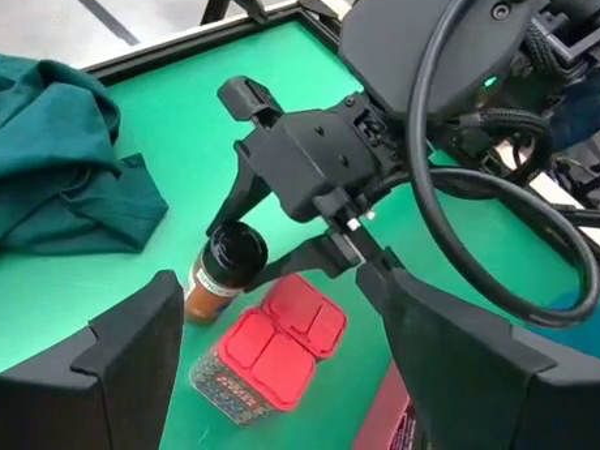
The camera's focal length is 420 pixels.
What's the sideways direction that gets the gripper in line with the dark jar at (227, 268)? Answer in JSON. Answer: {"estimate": "left"}
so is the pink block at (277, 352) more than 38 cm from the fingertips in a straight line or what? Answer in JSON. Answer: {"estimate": false}
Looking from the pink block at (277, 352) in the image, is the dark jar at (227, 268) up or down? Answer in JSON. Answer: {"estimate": "up"}
